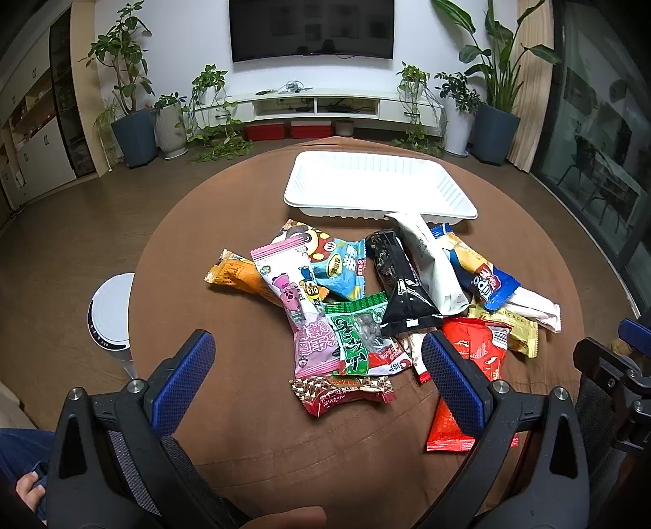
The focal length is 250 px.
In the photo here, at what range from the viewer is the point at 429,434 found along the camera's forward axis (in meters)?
0.17

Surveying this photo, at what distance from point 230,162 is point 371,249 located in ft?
5.75

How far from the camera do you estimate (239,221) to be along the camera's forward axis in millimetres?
410

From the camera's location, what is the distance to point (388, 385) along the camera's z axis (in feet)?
0.66

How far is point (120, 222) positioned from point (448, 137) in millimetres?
2726

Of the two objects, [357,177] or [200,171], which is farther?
[200,171]

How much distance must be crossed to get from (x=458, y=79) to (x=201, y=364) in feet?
8.17

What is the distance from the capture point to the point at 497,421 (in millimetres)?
45

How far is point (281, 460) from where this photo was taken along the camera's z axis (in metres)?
0.17

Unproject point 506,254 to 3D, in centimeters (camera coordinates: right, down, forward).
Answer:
(34.2, -1.1, 35.7)

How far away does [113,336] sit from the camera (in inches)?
17.58

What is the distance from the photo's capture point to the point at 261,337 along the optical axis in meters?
0.26

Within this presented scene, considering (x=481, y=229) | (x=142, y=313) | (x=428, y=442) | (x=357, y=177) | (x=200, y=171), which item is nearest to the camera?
(x=428, y=442)

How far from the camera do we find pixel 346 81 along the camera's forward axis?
1.76m

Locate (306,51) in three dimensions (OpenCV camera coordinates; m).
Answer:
(-0.095, -1.753, 1.533)

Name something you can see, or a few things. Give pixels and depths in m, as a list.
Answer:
- white packet [433,264]: 0.257 m
- empty white tray [378,182]: 0.481 m
- black packet [400,291]: 0.238 m
- pink packet [301,309]: 0.221 m
- brown round table [252,439]: 0.182 m
- blue Tipo packet [483,276]: 0.250 m

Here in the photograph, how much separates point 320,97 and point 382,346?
2.04 m
